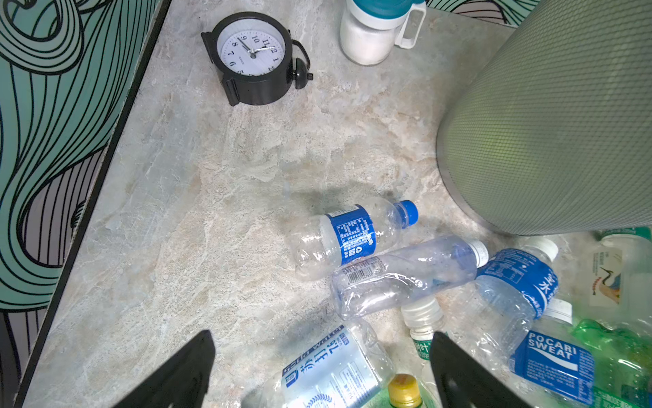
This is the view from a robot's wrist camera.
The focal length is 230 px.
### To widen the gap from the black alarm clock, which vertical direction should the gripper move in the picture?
down

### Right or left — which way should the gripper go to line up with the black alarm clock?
left

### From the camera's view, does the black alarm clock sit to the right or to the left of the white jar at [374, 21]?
left

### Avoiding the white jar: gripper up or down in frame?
down

